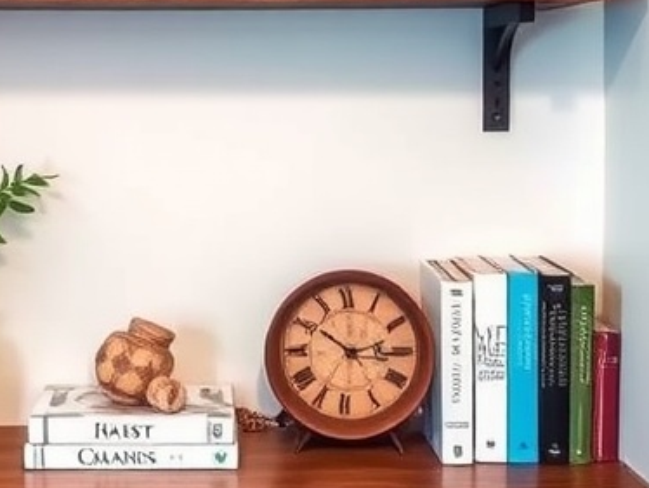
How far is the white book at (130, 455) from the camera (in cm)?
156.9
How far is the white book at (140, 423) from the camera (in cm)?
157.3
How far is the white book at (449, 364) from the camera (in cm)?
159.1
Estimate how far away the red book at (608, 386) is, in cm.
160.4
